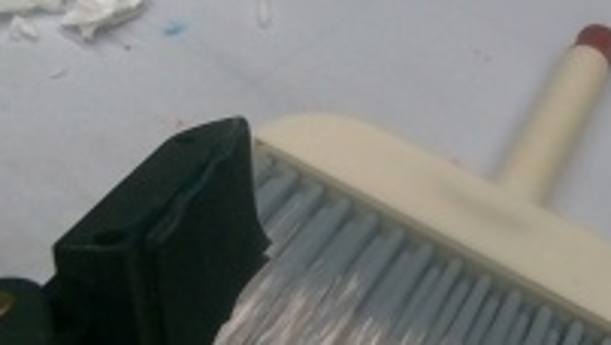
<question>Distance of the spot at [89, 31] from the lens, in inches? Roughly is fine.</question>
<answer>11 inches</answer>
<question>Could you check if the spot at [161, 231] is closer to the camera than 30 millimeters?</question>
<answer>no</answer>
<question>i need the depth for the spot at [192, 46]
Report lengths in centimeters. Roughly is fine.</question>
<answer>28 centimeters</answer>
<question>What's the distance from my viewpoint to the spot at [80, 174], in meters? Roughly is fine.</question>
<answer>0.23 meters</answer>
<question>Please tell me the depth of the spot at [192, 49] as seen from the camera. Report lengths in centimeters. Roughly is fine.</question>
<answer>28 centimeters</answer>
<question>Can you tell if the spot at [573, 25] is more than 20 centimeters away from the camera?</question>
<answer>yes</answer>
